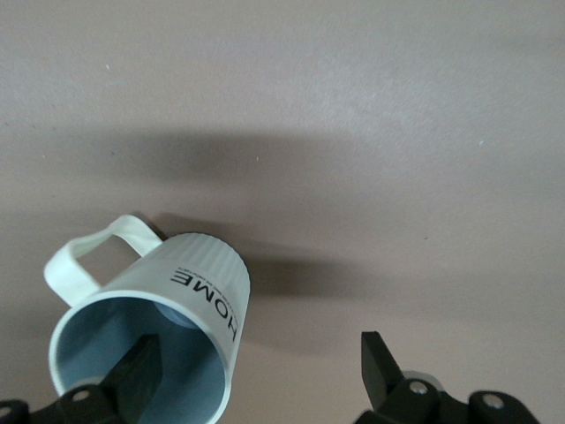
In gripper terms, how much left/right and up/down until the tool tip points at the cup (m)? Roughly is fine. Count right and down as positive.
-0.03, -0.03

